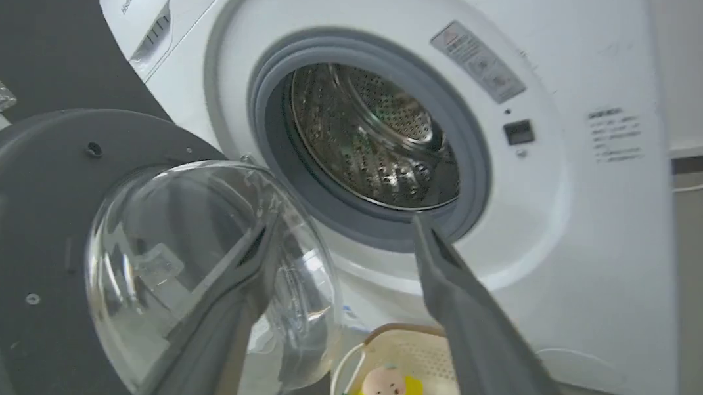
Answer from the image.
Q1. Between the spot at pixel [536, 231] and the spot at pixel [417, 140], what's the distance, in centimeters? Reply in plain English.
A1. Measured point to point, the spot at pixel [536, 231] and the spot at pixel [417, 140] are 48.2 cm apart.

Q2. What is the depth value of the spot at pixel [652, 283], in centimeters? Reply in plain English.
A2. The picture puts the spot at pixel [652, 283] at a depth of 30.1 cm.

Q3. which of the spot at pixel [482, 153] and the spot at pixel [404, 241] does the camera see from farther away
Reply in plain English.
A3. Of the spot at pixel [482, 153] and the spot at pixel [404, 241], the more remote from the camera is the spot at pixel [404, 241].

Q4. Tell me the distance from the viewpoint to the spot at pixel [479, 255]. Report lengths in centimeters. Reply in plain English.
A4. Measured from the camera, the spot at pixel [479, 255] is 41.6 cm away.

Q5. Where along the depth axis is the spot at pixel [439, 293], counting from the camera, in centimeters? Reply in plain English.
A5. The z-distance from the camera to the spot at pixel [439, 293] is 8.3 cm.

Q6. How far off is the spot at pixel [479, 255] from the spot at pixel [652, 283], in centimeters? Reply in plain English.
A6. The real-world distance between the spot at pixel [652, 283] and the spot at pixel [479, 255] is approximately 16.6 cm.

